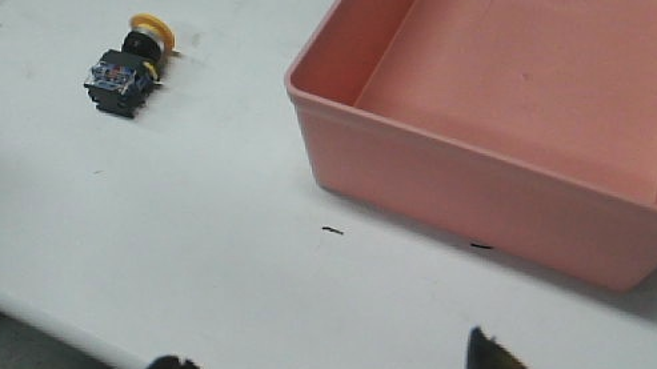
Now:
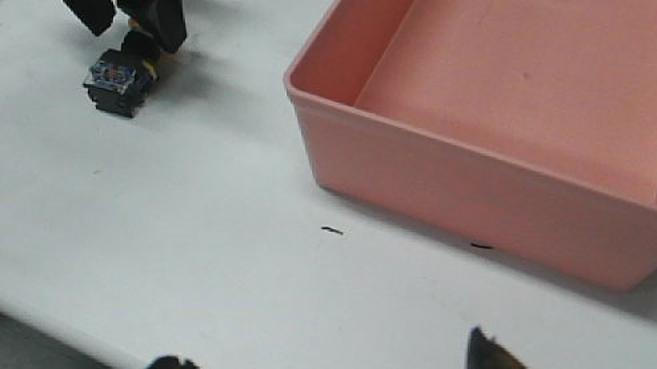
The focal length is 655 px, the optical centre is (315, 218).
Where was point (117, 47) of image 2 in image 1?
[118, 47]
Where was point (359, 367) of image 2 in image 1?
[359, 366]
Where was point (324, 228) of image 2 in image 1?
[324, 228]
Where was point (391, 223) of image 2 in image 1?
[391, 223]
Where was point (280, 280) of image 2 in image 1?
[280, 280]
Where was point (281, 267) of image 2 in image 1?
[282, 267]
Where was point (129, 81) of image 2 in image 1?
[130, 82]
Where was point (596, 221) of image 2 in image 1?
[596, 221]
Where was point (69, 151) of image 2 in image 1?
[70, 151]
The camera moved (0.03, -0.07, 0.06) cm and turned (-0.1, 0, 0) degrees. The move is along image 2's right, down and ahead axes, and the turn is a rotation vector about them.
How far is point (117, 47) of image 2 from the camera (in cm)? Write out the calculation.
In image 1: (118, 47)
Lens distortion: small
With the camera's turn undone = (118, 47) rotated by (0.1, 0, 0) degrees = (118, 46)
Disparity in x = 118 - 117 = 1 px, too small to triangulate
Depth by eye: about 54.4 cm
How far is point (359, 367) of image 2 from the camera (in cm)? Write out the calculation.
In image 1: (359, 366)
Lens distortion: small
With the camera's turn undone = (359, 366) rotated by (0.1, 0, 0) degrees = (359, 365)
Disparity in y = 365 - 367 = -2 px, too small to triangulate
Depth by eye: about 38.7 cm
